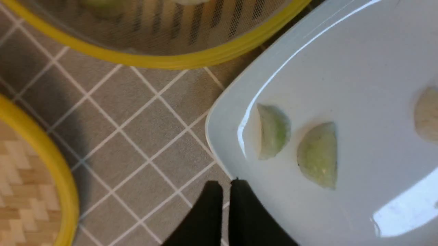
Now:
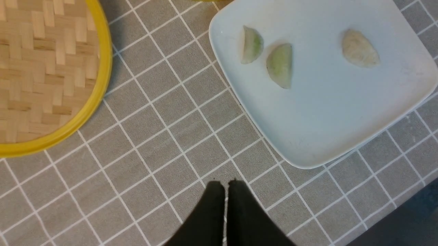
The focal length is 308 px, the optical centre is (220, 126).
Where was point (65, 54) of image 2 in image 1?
[8, 185]
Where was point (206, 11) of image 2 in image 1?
[197, 84]
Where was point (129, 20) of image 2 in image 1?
[85, 113]
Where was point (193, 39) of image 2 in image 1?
[184, 128]
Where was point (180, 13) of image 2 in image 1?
[159, 92]
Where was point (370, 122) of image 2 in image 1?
out of view
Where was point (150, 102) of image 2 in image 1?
[140, 221]
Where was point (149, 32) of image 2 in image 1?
[119, 126]
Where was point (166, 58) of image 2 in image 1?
[151, 160]
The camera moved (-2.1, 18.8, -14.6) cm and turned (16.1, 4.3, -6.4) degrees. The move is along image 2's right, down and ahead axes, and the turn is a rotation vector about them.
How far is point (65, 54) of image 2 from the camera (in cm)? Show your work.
Match in image 1: (8, 185)
Lens distortion: small
With the camera's turn undone = (8, 185) rotated by (-16.1, -4.3, 6.4) degrees = (-62, 259)
Parallax in y = 259 - 54 = 205 px
Pixels from centre = 259 - 126 = 133 px
Depth = (focal length * move down - pixels from centre * move ahead) / parallax = (308 * 18.8 - 133 * (-14.6)) / 205 = (5790.4 - (-1941.8)) / 205 = 7732.2 / 205 = 37.7 cm
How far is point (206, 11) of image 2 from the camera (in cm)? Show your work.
Match in image 1: (197, 84)
Lens distortion: small
With the camera's turn undone = (197, 84) rotated by (-16.1, -4.3, 6.4) degrees = (173, 167)
Parallax in y = 167 - 11 = 156 px
Pixels from centre = 167 - 126 = 41 px
Depth = (focal length * move down - pixels from centre * move ahead) / parallax = (308 * 18.8 - 41 * (-14.6)) / 156 = (5790.4 - (-598.6)) / 156 = 6389 / 156 = 41.0 cm
